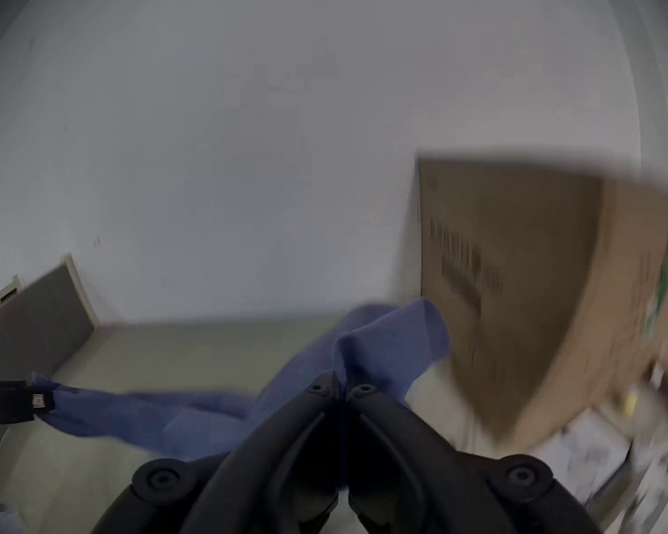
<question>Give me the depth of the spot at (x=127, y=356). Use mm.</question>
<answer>654 mm, roughly.</answer>
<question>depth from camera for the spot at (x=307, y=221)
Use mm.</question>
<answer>Approximately 776 mm.</answer>
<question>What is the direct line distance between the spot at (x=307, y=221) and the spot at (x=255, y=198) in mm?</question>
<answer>My estimate is 177 mm.</answer>
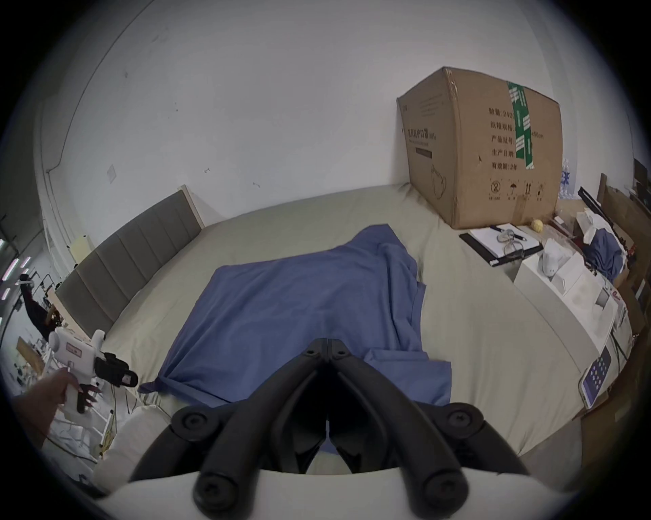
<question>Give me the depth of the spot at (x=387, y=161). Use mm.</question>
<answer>970 mm, roughly.</answer>
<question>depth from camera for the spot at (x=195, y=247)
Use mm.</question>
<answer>Approximately 972 mm.</answer>
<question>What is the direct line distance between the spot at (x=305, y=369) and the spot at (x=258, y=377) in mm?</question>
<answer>My estimate is 277 mm.</answer>
